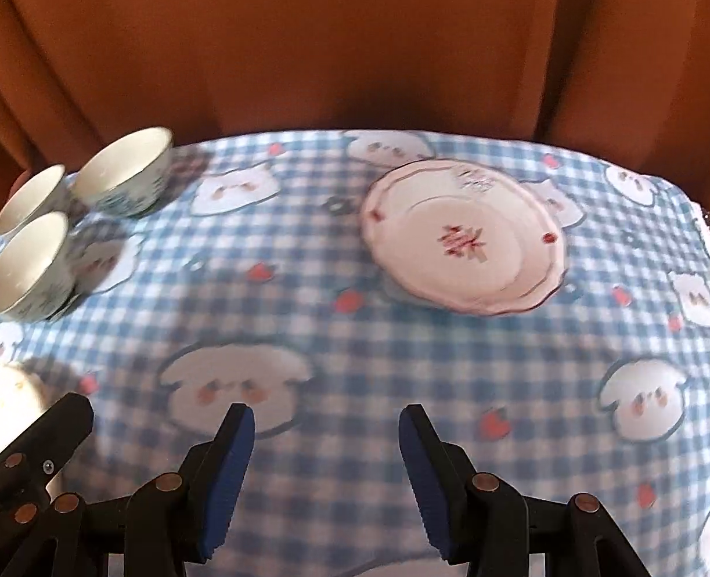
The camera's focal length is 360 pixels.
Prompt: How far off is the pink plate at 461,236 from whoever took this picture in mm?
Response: The camera sees the pink plate at 461,236 at a depth of 304 millimetres.

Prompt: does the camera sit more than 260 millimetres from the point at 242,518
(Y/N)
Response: N.

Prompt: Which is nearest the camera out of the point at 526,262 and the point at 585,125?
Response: Of the point at 526,262 and the point at 585,125, the lower depth value goes to the point at 526,262.

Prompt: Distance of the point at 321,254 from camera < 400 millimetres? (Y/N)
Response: Y.

